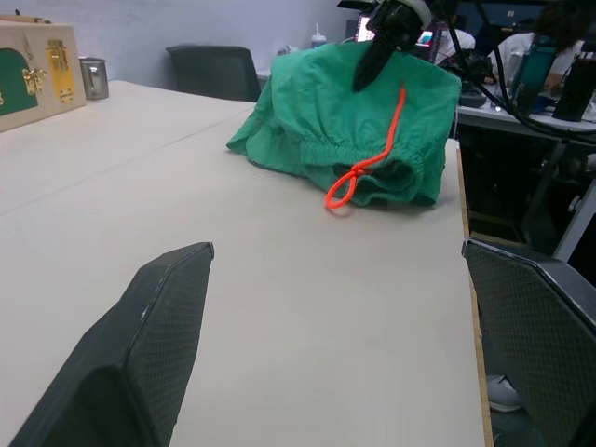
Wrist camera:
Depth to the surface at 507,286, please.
approximately 8.0 centimetres

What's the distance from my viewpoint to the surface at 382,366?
approximately 20.2 centimetres

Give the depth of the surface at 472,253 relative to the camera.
approximately 9.5 centimetres

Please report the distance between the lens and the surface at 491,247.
approximately 8.8 centimetres

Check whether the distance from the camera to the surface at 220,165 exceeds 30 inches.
nope

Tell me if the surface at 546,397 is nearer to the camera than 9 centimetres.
yep

